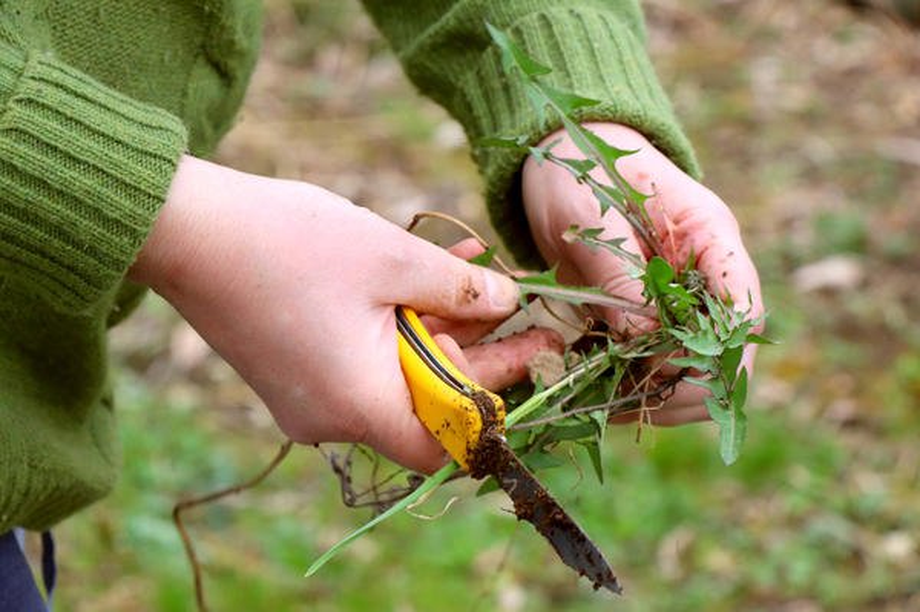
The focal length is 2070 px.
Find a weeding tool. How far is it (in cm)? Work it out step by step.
Position in the image: (488, 445)
Edge pixels: (396, 310), (617, 592)
Span in the image = √((617 - 396)² + (592 - 310)²) = 358 px
Real span ≈ 13.6 cm
Depth = focal length × real span / span in the image = 2070 × 13.6 / 358 = 78.6 cm
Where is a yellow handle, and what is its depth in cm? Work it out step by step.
Position in the image: (442, 391)
Edge pixels: (397, 307), (468, 468)
Span in the image = √((468 - 397)² + (468 - 307)²) = 176 px
Real span ≈ 6.7 cm
Depth = focal length × real span / span in the image = 2070 × 6.7 / 176 = 78.8 cm
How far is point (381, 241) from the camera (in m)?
0.784
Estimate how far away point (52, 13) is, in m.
0.810
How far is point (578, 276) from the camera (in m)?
0.908
